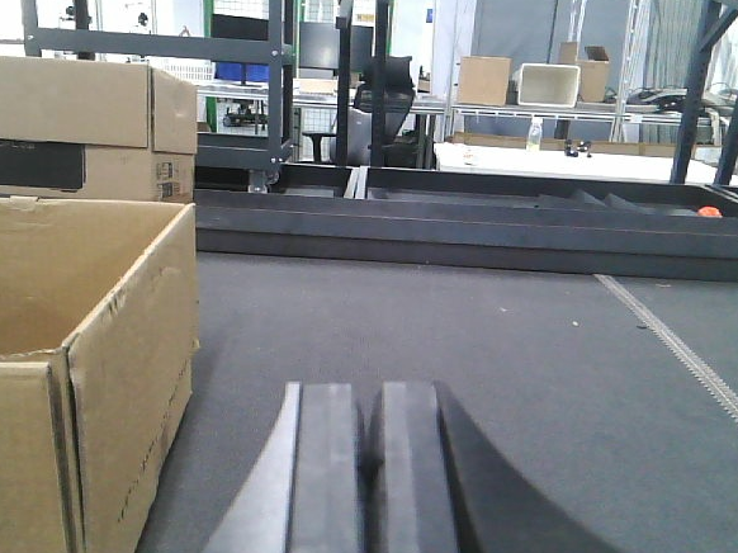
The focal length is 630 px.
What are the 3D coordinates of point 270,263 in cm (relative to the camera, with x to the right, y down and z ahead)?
(-16.1, -2.2, 102.0)

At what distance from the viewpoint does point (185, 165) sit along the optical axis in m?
1.20

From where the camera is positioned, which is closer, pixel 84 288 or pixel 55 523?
pixel 55 523

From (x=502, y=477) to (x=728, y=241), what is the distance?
1.09 m

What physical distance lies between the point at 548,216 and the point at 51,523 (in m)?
1.01

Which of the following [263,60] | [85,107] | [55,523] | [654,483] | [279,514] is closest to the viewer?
[279,514]

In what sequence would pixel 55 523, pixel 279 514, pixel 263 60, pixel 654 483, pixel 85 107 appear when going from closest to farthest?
1. pixel 279 514
2. pixel 55 523
3. pixel 654 483
4. pixel 85 107
5. pixel 263 60

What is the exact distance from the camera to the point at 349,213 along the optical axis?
3.695 feet

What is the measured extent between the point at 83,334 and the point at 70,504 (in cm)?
8.7

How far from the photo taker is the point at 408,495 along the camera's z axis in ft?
0.27

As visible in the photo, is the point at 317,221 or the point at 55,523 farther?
the point at 317,221

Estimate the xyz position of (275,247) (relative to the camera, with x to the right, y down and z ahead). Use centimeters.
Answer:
(-15.6, -4.8, 104.3)

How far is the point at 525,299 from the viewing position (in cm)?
92.5

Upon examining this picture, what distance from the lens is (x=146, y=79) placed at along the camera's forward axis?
97.8cm

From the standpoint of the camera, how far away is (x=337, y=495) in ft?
0.26

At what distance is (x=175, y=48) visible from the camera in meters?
1.62

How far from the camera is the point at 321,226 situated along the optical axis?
1.02 m

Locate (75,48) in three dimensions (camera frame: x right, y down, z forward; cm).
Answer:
(-77.4, -60.2, 163.5)

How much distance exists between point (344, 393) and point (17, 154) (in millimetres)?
1103

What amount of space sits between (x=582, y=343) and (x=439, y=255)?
311 mm

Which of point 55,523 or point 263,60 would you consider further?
point 263,60

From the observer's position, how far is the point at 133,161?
102.1 centimetres

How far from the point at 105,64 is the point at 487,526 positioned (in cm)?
98.9
